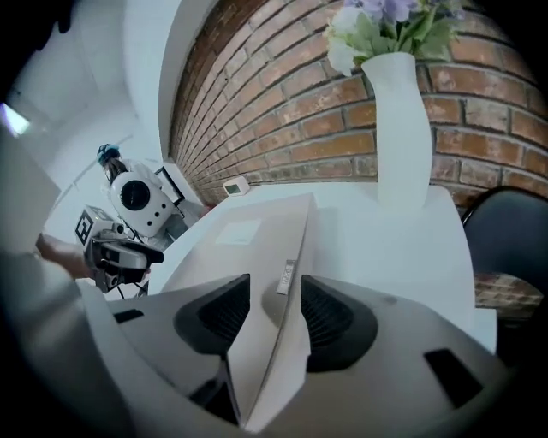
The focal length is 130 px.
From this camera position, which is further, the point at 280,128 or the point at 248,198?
the point at 248,198

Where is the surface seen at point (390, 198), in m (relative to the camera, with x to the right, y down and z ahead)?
(0.210, -0.028, 0.188)

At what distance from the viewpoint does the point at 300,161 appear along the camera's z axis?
38.5cm

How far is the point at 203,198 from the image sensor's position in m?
1.753

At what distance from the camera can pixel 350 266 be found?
0.522ft

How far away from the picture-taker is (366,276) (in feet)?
0.451

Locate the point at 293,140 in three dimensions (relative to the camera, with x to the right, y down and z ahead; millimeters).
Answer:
(55, -218, 352)

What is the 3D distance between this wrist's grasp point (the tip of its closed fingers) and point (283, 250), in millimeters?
36

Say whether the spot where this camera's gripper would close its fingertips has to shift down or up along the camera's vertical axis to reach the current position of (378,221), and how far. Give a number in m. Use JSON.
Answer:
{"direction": "up", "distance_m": 0.041}

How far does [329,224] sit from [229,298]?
0.219 m

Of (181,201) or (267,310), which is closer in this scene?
(267,310)

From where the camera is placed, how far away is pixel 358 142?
0.245 meters

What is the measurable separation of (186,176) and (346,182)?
209.6cm

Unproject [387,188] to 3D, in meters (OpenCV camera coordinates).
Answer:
(0.206, -0.047, 0.191)

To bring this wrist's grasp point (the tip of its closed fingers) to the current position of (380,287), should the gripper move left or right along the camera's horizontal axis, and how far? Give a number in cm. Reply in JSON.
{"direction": "right", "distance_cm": 13.5}

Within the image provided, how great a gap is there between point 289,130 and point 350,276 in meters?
0.380

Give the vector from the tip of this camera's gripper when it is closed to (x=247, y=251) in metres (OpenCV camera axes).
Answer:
(-0.026, -0.008, 0.043)

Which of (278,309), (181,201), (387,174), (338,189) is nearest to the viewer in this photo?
(278,309)

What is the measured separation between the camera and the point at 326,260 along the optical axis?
0.184m

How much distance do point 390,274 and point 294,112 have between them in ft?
1.294

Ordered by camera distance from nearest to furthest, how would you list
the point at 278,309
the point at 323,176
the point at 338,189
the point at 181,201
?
the point at 278,309 → the point at 338,189 → the point at 323,176 → the point at 181,201

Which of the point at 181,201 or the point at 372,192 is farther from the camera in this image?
the point at 181,201

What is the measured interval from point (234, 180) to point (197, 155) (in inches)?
25.01

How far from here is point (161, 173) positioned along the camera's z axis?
121.1 centimetres

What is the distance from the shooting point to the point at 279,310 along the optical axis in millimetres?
96

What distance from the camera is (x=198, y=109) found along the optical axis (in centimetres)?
52.0

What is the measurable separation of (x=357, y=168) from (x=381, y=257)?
23.2cm
